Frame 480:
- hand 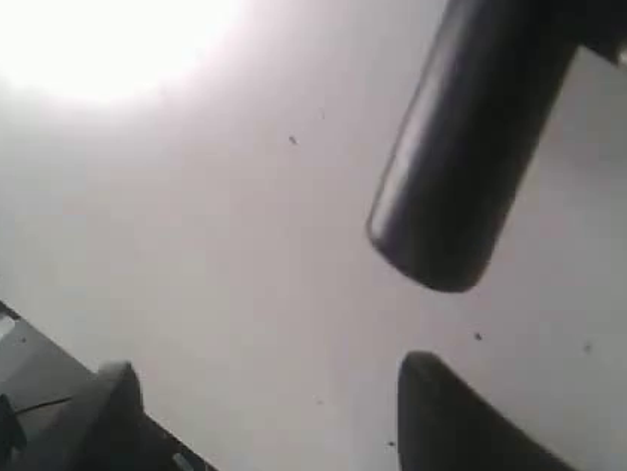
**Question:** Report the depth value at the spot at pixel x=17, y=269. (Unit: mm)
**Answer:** 622

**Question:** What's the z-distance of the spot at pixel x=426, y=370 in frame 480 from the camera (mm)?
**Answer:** 111

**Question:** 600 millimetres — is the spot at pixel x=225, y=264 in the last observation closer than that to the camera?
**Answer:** yes

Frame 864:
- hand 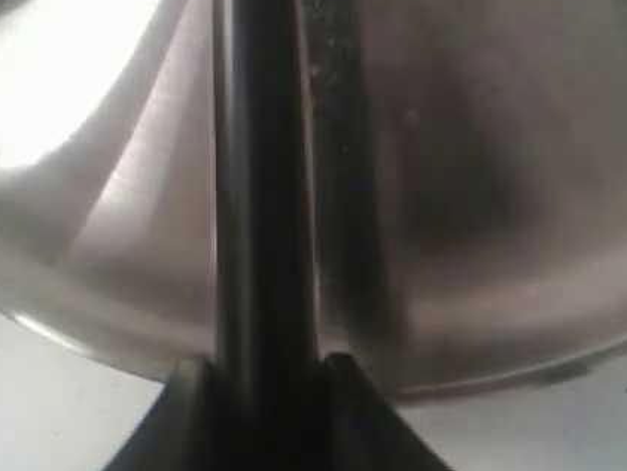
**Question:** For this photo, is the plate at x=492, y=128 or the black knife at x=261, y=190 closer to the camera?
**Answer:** black knife

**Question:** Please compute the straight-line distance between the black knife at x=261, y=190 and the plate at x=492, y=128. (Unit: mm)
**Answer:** 52

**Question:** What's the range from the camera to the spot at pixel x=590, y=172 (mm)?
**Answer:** 136

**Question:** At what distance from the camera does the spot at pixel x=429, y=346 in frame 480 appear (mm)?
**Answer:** 199

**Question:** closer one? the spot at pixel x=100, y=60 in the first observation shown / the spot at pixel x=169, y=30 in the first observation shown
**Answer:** spot at pixel x=169, y=30 in the first observation shown

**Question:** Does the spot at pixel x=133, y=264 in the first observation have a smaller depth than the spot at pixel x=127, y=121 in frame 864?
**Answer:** no

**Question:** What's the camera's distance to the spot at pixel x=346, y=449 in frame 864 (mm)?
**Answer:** 87

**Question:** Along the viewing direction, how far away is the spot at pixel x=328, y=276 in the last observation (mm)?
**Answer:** 147

